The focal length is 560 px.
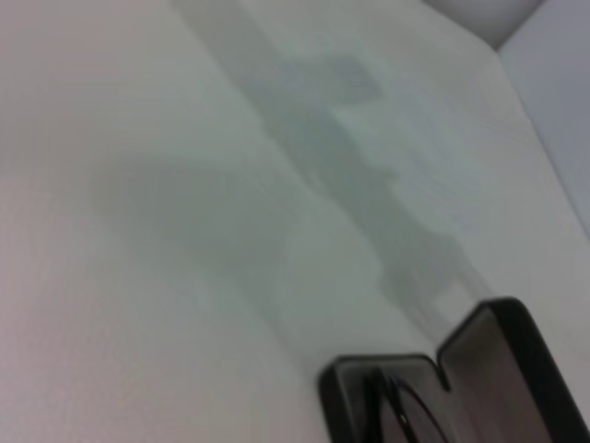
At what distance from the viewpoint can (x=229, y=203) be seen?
275 mm

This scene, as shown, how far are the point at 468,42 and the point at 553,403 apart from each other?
46.5 centimetres

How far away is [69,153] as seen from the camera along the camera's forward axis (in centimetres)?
23.9

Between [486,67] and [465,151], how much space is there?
0.556 ft

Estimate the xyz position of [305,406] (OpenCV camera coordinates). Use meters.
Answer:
(0.002, 0.078, 0.239)

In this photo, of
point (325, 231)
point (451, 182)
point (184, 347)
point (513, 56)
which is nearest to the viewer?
point (184, 347)

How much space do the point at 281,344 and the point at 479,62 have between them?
43.3cm

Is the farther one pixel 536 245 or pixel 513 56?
pixel 513 56

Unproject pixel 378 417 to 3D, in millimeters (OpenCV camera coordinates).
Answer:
(33, 83, 240)

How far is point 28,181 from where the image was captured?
0.222 meters

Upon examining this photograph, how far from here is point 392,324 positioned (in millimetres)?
295

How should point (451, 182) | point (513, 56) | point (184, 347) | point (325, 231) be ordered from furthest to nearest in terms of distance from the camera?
point (513, 56) > point (451, 182) > point (325, 231) > point (184, 347)

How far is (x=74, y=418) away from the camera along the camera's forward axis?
0.610 ft

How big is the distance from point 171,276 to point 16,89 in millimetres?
104

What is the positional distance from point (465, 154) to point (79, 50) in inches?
11.64

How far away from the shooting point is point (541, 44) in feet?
1.759

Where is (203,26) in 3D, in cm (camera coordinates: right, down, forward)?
(-6.0, -12.0, 34.2)

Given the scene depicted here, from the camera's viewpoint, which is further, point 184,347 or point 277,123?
point 277,123

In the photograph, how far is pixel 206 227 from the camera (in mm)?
260

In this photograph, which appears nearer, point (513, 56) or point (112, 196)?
point (112, 196)

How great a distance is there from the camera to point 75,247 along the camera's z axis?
0.714ft

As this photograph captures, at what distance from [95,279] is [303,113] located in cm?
18.3

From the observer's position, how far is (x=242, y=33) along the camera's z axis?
0.362 metres
